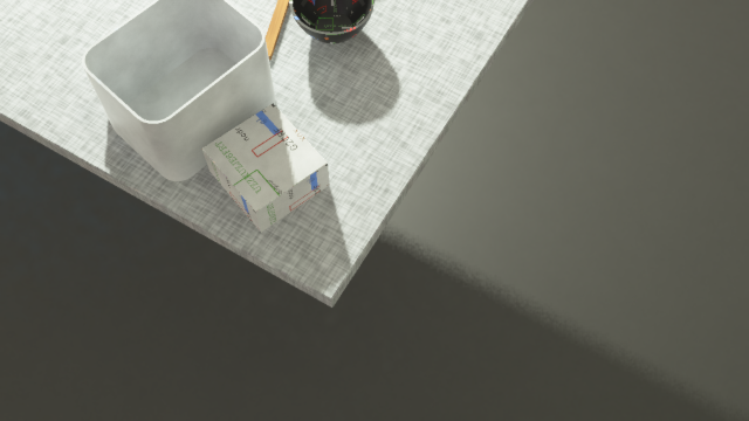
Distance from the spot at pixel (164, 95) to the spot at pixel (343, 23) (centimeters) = 30
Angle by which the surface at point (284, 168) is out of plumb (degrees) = 90
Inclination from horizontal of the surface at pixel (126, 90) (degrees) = 90
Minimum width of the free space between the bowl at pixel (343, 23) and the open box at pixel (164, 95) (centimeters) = 9
